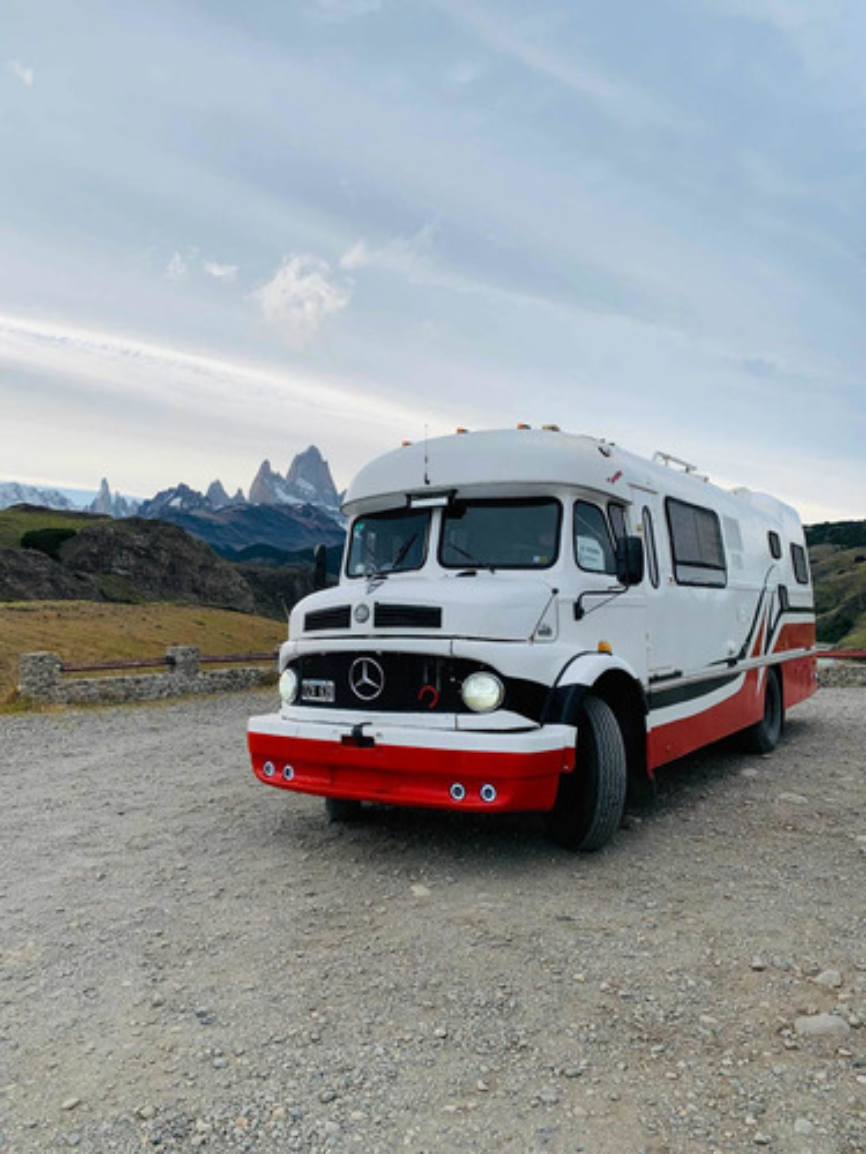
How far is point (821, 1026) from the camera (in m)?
3.74
